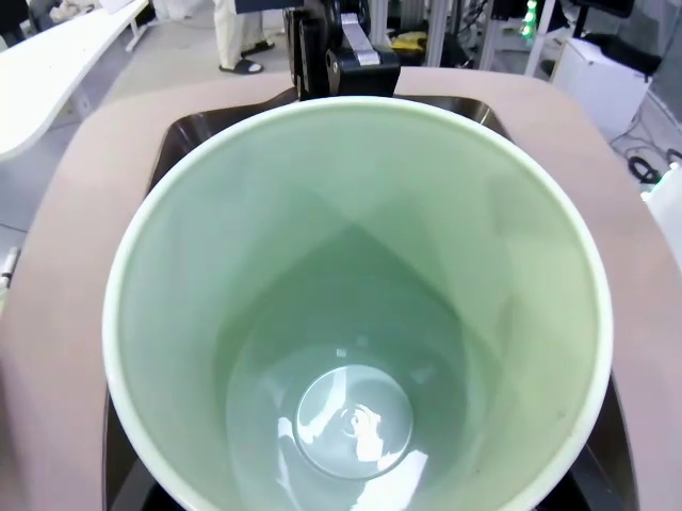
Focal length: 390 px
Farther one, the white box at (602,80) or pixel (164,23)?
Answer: Pixel (164,23)
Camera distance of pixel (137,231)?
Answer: ~9 cm
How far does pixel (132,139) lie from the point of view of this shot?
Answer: ~34 cm
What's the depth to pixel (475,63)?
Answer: ~169 cm
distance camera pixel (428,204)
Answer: ~13 cm
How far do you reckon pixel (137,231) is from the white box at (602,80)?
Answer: ~202 cm
